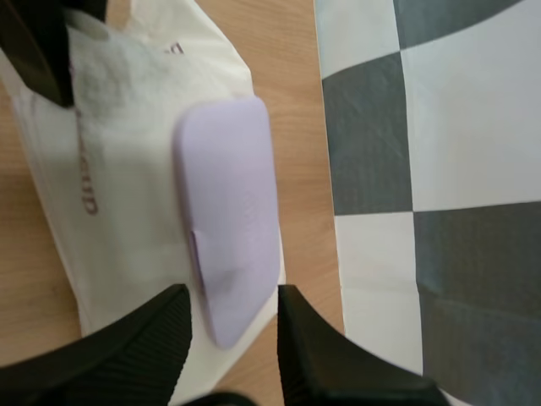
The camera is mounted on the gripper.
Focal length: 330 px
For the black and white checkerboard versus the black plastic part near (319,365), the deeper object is the black and white checkerboard.
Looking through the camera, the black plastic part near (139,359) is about 77 mm away.
